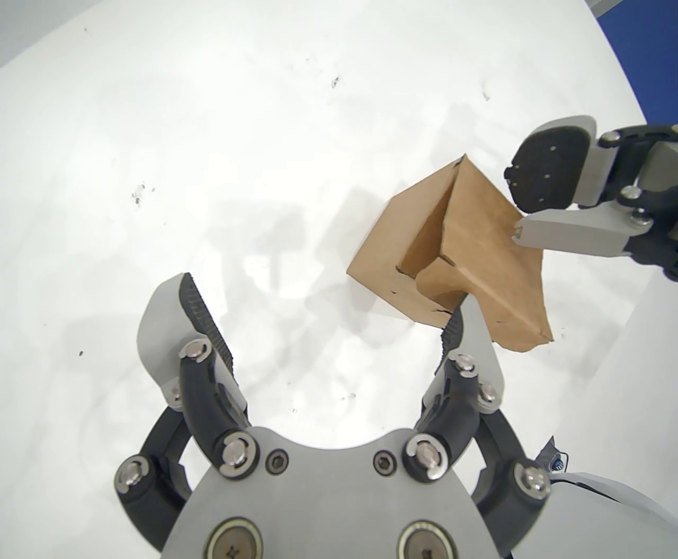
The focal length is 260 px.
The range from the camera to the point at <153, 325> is 7.9 centimetres.
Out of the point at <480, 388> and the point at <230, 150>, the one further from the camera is the point at <230, 150>.
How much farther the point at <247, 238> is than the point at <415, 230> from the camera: 4.8 centimetres.
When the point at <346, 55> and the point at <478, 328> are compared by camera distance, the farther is the point at <346, 55>.
